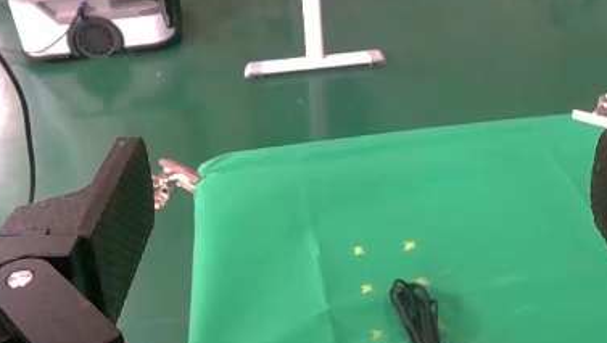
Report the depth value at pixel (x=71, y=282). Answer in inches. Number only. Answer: 4
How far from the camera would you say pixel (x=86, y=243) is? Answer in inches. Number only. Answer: 4
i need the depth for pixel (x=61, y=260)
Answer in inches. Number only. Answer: 4
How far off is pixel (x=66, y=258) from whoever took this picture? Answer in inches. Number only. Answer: 4
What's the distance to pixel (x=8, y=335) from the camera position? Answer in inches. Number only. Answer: 4
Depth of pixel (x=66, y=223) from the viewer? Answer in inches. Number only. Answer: 5
